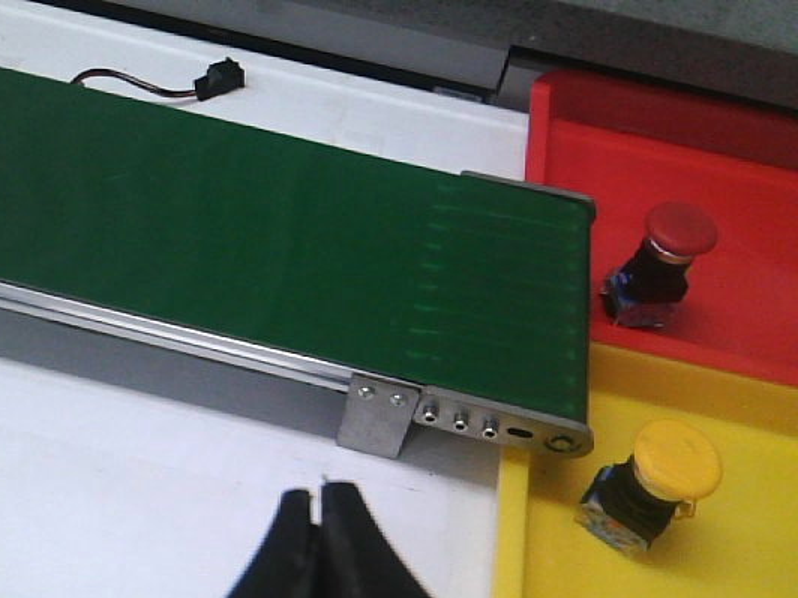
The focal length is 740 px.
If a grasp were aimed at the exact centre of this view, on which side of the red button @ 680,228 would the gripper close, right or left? Left.
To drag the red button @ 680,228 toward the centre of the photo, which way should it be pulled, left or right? Left.
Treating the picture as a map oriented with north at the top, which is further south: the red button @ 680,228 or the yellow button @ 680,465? The yellow button.
